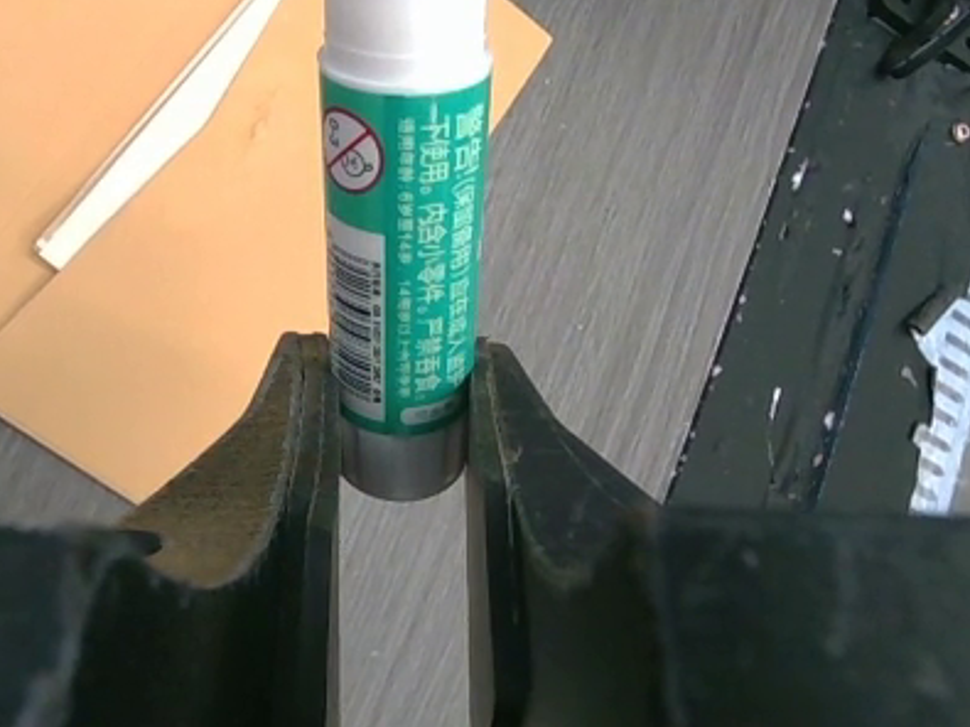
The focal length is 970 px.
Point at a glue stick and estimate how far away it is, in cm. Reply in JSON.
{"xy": [406, 57], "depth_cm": 9.8}
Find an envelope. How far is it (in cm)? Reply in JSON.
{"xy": [121, 357], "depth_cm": 29.7}
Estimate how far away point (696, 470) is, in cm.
36.2
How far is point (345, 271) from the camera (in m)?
0.12
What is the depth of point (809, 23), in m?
0.41
